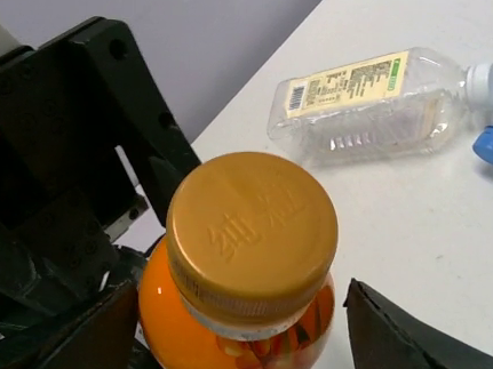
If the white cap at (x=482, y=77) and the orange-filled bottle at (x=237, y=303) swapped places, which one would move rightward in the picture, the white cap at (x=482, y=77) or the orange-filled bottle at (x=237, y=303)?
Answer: the orange-filled bottle
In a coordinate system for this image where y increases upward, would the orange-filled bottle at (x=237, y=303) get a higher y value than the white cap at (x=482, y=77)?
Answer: no
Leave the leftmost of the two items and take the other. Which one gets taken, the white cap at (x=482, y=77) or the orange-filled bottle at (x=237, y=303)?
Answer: the white cap
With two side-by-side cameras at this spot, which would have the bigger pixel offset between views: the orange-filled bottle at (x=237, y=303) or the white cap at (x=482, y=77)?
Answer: the orange-filled bottle
